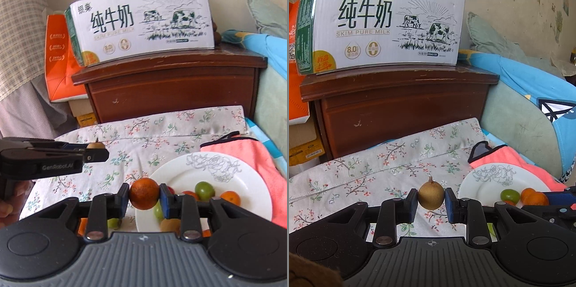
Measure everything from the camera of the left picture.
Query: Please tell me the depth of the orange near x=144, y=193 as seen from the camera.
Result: The orange near x=144, y=193 sits about 125 millimetres away.
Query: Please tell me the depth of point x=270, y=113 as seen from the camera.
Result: Point x=270, y=113 sits about 314 millimetres away.
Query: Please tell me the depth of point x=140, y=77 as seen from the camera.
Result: Point x=140, y=77 sits about 359 millimetres away.
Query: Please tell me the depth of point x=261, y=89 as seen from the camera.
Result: Point x=261, y=89 sits about 337 millimetres away.
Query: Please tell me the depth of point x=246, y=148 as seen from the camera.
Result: Point x=246, y=148 sits about 257 millimetres away.
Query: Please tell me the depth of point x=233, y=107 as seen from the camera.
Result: Point x=233, y=107 sits about 369 millimetres away.
